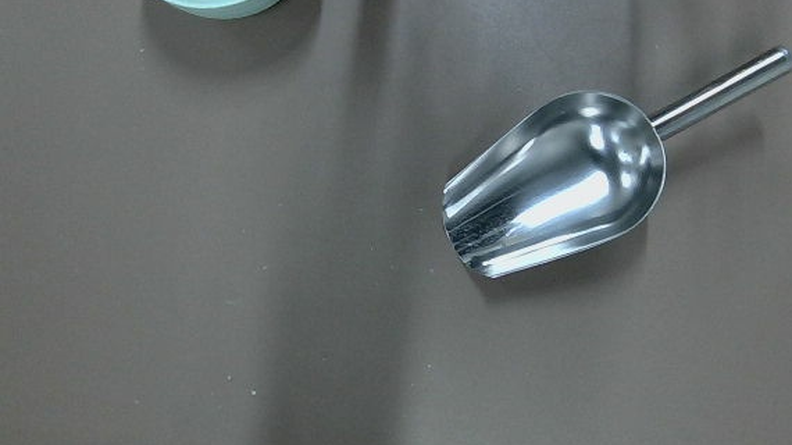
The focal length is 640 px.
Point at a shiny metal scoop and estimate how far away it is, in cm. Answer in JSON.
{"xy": [556, 182], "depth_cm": 41.7}
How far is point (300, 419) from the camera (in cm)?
42.3
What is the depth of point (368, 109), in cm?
45.8
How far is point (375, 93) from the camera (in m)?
0.460
